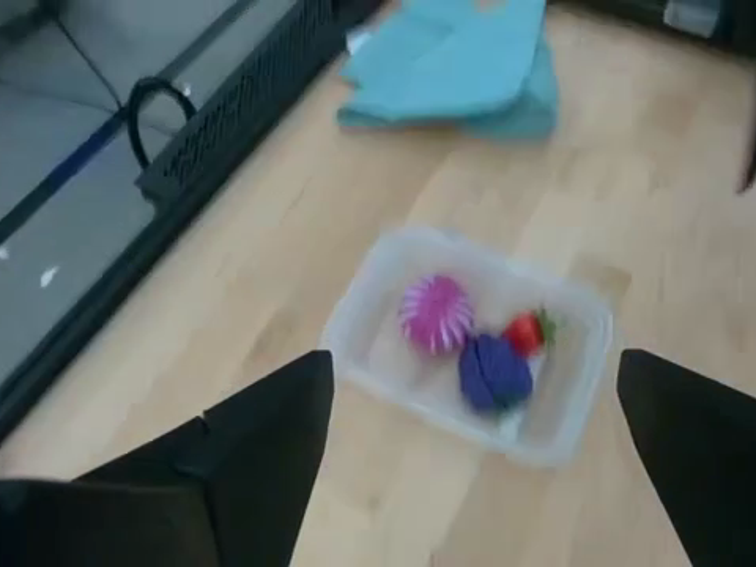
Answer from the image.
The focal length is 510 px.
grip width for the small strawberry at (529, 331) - 3.2cm
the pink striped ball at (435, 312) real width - 5.0cm
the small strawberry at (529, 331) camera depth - 35.8cm
